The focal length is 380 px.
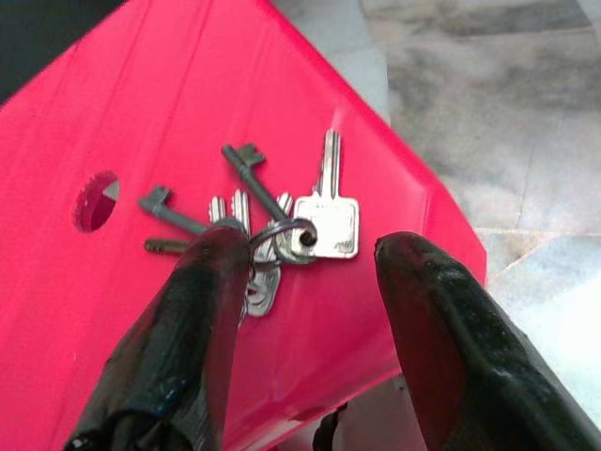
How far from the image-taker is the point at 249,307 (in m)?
0.127

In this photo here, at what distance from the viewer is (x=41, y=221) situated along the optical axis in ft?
0.666

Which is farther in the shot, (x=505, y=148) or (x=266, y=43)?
(x=505, y=148)

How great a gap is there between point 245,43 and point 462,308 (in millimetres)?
174

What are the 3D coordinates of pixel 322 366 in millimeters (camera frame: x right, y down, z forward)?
(8, 48, 121)

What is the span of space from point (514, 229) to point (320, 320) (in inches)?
20.29

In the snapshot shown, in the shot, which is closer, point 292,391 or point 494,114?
point 292,391

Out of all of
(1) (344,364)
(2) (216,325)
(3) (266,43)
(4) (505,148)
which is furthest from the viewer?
(4) (505,148)

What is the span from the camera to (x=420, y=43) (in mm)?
690

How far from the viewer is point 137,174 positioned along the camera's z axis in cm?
18.9

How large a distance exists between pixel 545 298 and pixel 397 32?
52.1cm

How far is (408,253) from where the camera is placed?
83 mm

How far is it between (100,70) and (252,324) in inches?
7.77

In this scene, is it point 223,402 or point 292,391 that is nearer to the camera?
point 223,402

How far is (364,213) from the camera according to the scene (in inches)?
5.26

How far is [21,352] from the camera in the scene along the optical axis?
6.51 inches

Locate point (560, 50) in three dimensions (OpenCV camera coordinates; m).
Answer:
(0.407, -0.258, 0.593)

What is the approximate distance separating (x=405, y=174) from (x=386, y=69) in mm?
632

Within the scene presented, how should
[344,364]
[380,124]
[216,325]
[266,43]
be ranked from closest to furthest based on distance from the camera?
[216,325]
[344,364]
[380,124]
[266,43]

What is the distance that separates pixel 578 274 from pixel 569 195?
0.110 m

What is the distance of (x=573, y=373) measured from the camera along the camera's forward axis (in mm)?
472

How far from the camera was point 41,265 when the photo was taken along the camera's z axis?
0.187 metres

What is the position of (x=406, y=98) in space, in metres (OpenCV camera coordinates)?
(0.188, -0.207, 0.666)
